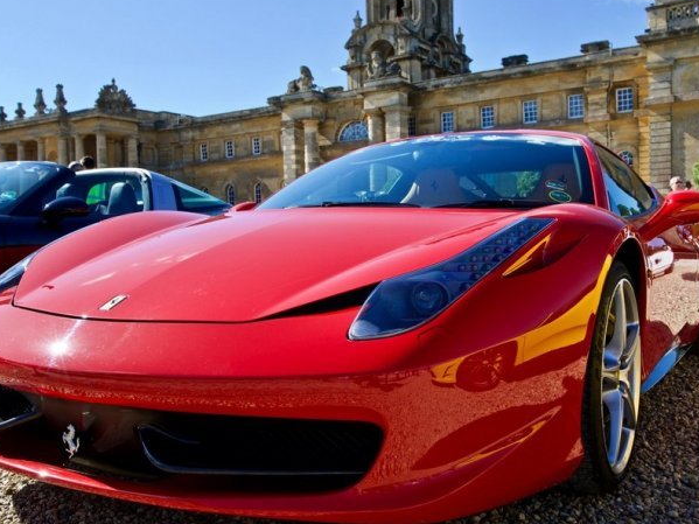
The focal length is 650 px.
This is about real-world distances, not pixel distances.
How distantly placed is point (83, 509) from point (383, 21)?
54681 millimetres

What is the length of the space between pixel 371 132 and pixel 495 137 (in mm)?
39983

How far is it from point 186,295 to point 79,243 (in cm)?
126

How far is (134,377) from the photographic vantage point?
1.63 meters

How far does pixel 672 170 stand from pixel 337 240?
113ft

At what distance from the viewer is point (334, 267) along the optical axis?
1.94 meters

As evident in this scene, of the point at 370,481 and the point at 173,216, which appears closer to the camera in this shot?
the point at 370,481

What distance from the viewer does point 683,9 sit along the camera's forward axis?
31227 mm

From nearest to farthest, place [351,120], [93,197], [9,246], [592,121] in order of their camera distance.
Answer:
[9,246]
[93,197]
[592,121]
[351,120]

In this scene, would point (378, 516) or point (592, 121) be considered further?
point (592, 121)

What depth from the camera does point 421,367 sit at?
150 centimetres

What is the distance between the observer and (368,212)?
2572mm

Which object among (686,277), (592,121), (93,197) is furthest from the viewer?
(592,121)

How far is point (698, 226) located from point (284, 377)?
322cm

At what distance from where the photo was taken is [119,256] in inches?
101

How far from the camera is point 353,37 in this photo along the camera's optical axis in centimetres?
5402

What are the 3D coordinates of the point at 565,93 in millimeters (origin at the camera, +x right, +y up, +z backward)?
(12695, 9886, -37669)

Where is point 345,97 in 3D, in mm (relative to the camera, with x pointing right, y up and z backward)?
(-210, 11121, -44264)

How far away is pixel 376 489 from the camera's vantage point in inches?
60.0

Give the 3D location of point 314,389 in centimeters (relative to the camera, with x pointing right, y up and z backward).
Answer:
(-8, -29, -151)

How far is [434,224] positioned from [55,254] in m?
1.63

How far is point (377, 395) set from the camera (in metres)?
1.50

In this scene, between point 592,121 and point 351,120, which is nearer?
point 592,121
